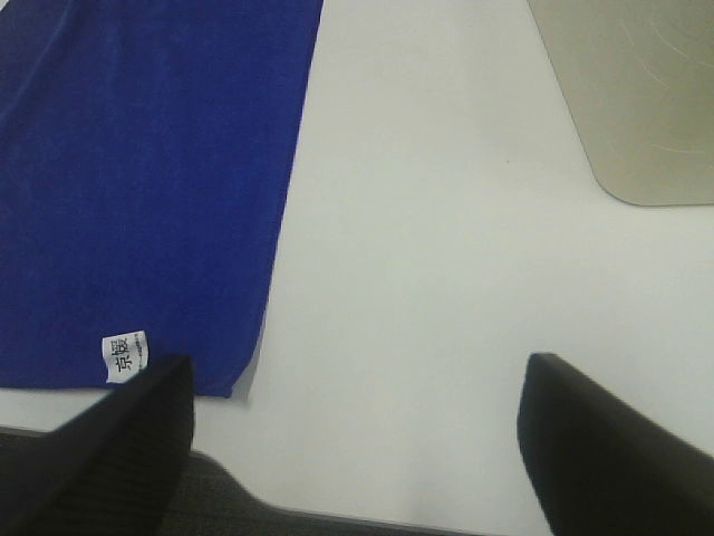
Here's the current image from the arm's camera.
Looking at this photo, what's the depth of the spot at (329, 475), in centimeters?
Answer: 31.4 centimeters
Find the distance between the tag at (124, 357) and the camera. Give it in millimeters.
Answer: 343 millimeters
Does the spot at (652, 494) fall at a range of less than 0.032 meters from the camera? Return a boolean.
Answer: false
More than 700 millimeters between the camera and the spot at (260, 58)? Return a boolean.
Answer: false
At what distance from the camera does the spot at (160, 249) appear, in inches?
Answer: 15.5 inches
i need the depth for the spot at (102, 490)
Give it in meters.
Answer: 0.080 meters
